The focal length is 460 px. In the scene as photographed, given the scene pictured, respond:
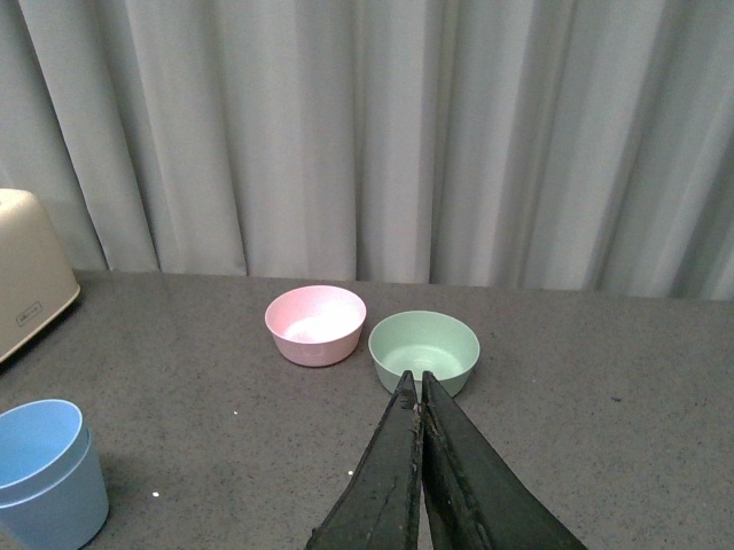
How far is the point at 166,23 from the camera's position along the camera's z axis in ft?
1.701

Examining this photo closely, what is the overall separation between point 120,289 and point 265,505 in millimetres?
455

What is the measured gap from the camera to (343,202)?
0.648 m

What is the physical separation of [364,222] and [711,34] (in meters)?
0.480

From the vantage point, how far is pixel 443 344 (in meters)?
0.537

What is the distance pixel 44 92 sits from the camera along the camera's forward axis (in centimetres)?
59.4

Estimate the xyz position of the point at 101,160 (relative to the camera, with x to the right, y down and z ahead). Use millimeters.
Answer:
(-355, -160, 604)

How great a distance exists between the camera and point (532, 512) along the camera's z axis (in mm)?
62

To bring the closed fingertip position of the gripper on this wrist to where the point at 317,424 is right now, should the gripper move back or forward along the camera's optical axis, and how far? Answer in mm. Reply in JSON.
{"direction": "forward", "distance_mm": 354}

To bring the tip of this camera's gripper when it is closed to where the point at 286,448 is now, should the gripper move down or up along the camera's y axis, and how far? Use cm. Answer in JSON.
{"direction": "down", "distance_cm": 13.6}

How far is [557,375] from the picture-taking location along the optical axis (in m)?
0.515

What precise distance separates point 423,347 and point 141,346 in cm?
34.9

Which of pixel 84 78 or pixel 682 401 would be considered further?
pixel 84 78

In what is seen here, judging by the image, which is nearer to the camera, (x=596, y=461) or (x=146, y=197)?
(x=596, y=461)

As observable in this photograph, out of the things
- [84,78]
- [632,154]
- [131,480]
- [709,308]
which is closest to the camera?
[131,480]

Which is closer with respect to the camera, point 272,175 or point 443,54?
point 443,54

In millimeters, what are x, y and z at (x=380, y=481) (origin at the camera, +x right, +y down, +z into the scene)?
(2, 30, 68)

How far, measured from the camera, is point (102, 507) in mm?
357

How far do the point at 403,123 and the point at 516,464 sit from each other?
1.367 ft

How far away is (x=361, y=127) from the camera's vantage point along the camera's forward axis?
24.39 inches

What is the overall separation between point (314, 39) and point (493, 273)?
410 mm

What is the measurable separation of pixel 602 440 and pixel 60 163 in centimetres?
76.1

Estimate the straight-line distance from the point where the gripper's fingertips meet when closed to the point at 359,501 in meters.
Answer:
0.038

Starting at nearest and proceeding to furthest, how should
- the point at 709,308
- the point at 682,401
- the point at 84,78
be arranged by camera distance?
the point at 682,401
the point at 84,78
the point at 709,308

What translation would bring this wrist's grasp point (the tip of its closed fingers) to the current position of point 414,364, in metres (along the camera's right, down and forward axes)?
(0.046, 0.075, 0.427)

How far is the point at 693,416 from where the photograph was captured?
1.513ft

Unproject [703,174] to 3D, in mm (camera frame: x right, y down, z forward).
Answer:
(433, -137, 583)
